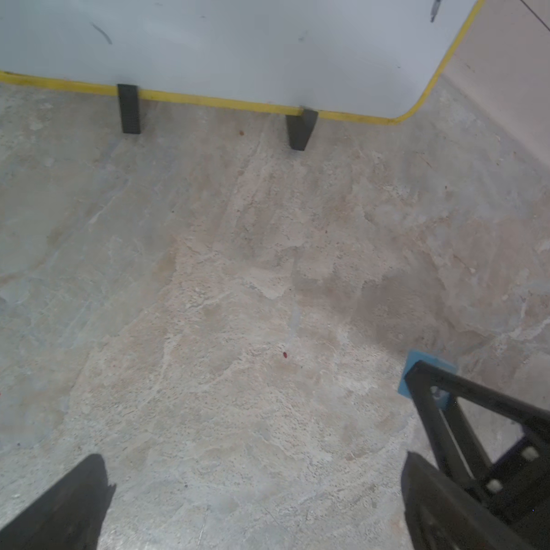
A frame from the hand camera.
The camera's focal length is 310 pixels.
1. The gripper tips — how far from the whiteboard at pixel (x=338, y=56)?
25.9 cm
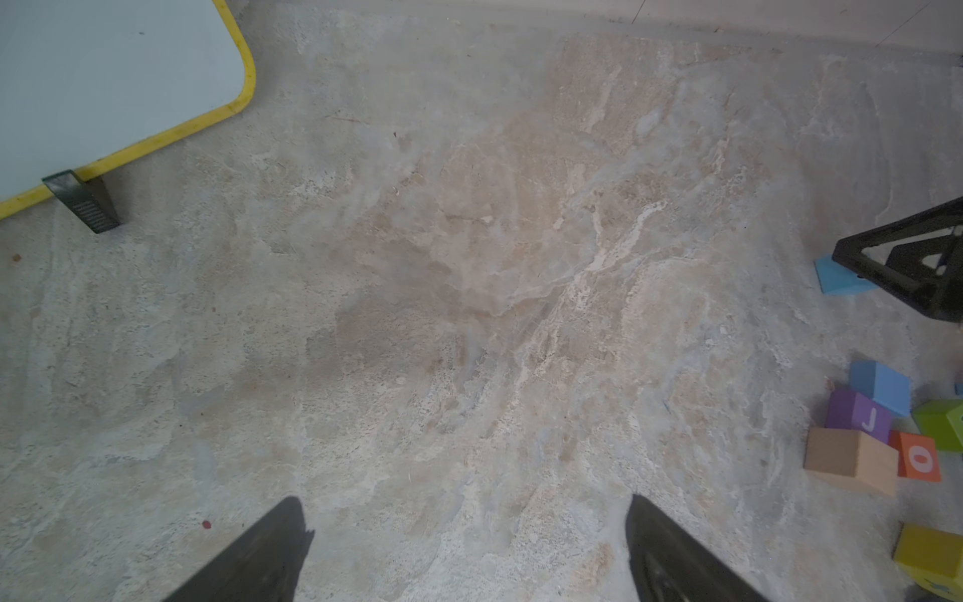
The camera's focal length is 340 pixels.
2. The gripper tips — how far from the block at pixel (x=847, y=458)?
26.8 cm
